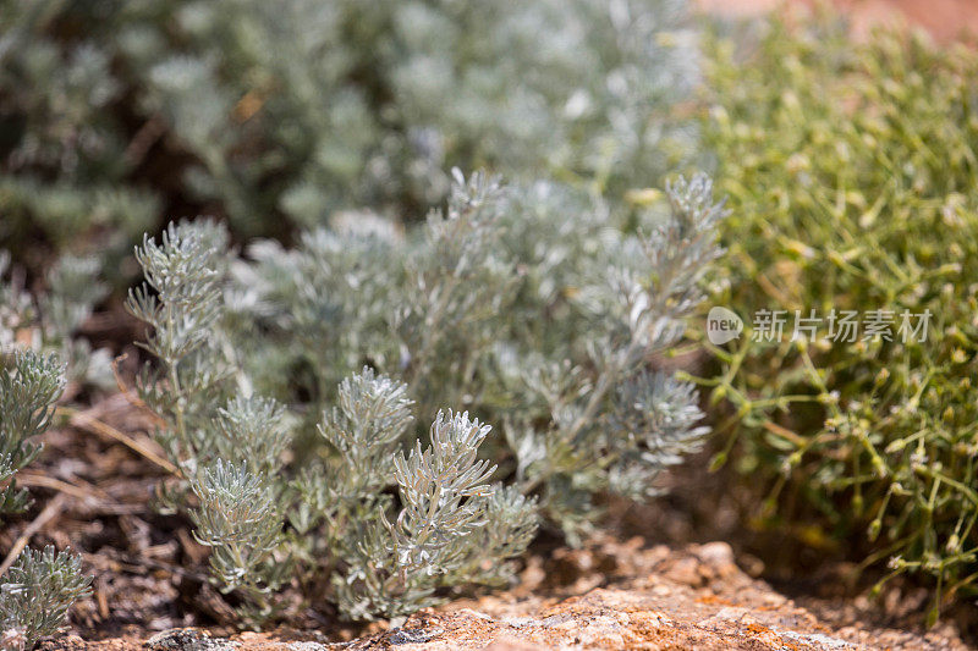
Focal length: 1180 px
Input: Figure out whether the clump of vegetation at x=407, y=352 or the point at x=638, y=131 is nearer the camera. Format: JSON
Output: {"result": "clump of vegetation at x=407, y=352"}
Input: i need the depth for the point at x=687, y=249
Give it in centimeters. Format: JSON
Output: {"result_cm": 48.5}
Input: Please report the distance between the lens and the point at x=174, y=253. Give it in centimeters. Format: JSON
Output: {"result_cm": 46.3}
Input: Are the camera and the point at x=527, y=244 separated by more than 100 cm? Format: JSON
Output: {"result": false}
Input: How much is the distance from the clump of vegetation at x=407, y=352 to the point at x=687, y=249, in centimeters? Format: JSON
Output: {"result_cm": 12.9}
